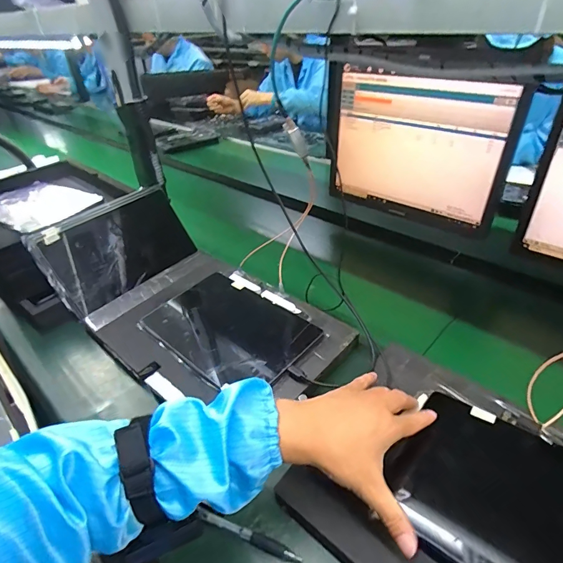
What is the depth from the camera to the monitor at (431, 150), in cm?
75.6
